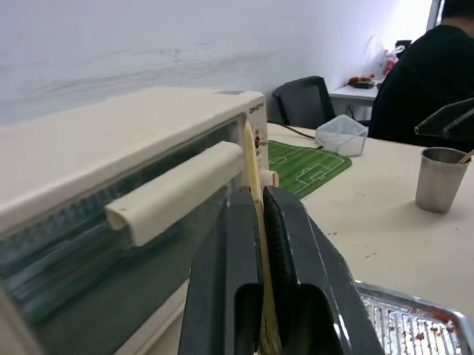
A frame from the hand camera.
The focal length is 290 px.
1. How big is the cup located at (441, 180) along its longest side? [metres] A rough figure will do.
approx. 0.10 m
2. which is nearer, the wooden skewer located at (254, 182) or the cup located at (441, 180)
the wooden skewer
